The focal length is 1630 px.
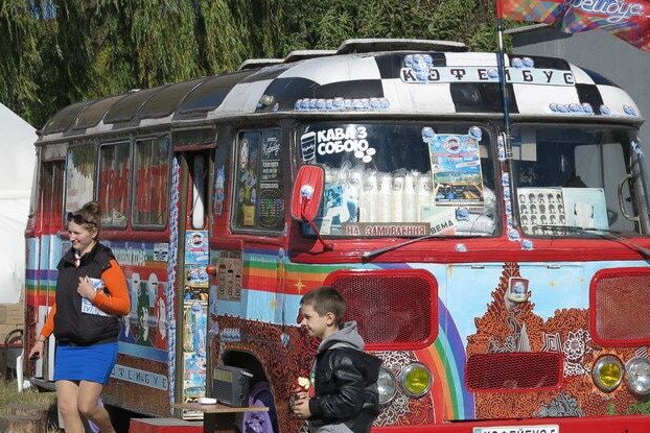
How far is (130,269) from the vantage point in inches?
517

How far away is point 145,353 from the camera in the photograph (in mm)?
12716

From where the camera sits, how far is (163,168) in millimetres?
12538

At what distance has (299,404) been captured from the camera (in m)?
8.15

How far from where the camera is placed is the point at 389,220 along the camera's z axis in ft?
33.2

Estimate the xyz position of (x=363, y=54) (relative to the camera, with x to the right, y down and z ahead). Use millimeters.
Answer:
(250, -1062, 10726)

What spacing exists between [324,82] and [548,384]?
238cm

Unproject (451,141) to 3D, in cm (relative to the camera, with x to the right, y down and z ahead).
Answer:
(81, -48, 1036)

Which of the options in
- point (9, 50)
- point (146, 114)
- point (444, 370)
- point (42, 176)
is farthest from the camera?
point (9, 50)

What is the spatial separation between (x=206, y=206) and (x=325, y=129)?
7.22ft

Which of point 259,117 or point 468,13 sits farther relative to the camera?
point 468,13

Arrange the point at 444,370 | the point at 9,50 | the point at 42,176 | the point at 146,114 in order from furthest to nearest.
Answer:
the point at 9,50 → the point at 42,176 → the point at 146,114 → the point at 444,370

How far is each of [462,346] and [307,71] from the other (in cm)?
205

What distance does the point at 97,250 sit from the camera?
1132 cm

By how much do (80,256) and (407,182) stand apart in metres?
2.47

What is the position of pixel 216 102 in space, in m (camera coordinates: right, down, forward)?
(-0.77, -0.81, 11.67)

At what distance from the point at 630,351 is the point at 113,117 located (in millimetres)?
5322

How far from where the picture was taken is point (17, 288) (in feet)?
70.1

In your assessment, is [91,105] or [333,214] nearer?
[333,214]

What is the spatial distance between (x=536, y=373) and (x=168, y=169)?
357 centimetres

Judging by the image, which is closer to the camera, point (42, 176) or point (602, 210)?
point (602, 210)

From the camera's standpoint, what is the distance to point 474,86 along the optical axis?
1052cm

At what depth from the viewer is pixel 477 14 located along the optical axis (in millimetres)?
27371
